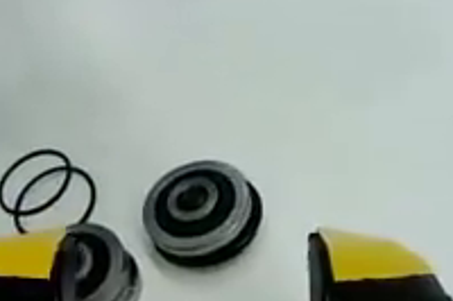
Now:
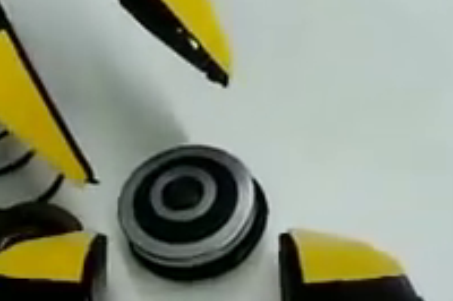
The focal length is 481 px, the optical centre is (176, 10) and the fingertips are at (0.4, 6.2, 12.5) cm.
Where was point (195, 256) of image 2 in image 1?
[204, 245]
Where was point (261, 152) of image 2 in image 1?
[259, 163]
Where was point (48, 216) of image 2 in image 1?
[84, 231]
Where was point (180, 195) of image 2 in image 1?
[190, 200]
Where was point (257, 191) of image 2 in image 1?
[251, 191]
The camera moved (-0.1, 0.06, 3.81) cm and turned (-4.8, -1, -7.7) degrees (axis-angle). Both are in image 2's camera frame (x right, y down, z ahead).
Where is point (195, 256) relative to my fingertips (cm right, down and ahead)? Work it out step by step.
In image 1: (204, 245)
Lens distortion: significant, but it mostly cancels in the depth
With the camera's turn undone = (204, 245) rotated by (4.8, 1, 7.7) degrees = (183, 199)
Shift in y = 199 − 256 = -57 px
Pixels from centre = 199 − 10 = 189 px
Depth = (focal length × move down − pixels from centre × move ahead) ÷ shift = (481 × 0.06 − 189 × 3.81) ÷ (-57) = (28.86 − 720.09) ÷ (-57) = -691.23 ÷ (-57) = 12.1 cm
Right of the camera ≈ 0.5 cm
Down from the camera ≈ 6.8 cm
From the fingertips = (right, down, depth) − fingertips = (0.5, 6.8, 12.1) − (0.4, 6.2, 12.5) = (0.1, 0.6, -0.4) cm
Between the fingers? yes
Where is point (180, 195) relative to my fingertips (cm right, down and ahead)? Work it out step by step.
In image 1: (190, 200)
Lens distortion: significant, but it mostly cancels in the depth
With the camera's turn undone = (190, 200) rotated by (4.8, 1, 7.7) degrees = (176, 156)
Shift in y = 156 − 195 = -39 px
Pixels from centre = 156 − 10 = 146 px
Depth = (focal length × move down − pixels from centre × move ahead) ÷ shift = (481 × 0.06 − 146 × 3.81) ÷ (-39) = (28.86 − 556.26) ÷ (-39) = -527.4 ÷ (-39) = 13.5 cm
Right of the camera ≈ 0.1 cm
Down from the camera ≈ 5.5 cm
From the fingertips = (right, down, depth) − fingertips = (0.1, 5.5, 13.5) − (0.4, 6.2, 12.5) = (-0.3, -0.7, 1.0) cm
Between the fingers? maybe
